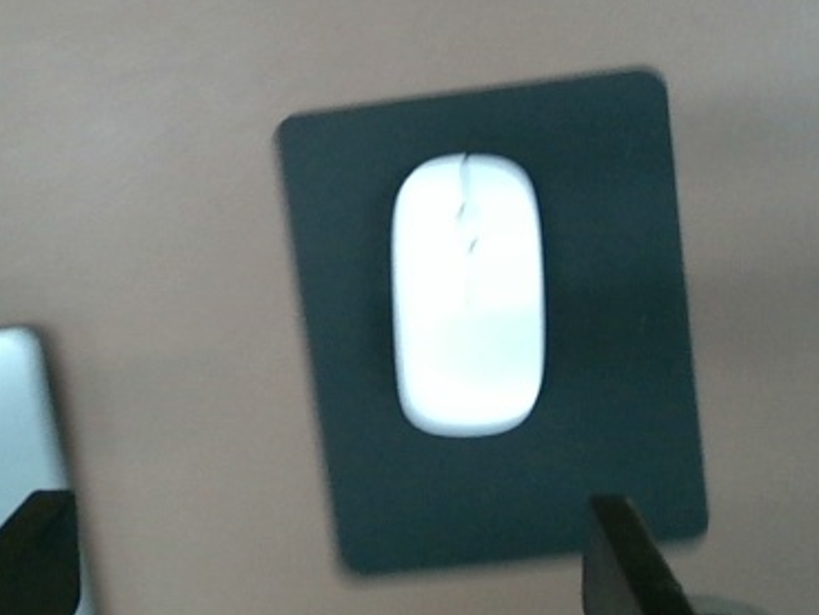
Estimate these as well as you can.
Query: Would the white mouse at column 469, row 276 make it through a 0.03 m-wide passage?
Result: No.
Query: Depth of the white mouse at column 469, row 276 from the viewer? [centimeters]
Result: Maybe 33.5 cm.
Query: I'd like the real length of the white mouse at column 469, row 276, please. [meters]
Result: It's about 0.116 m long.
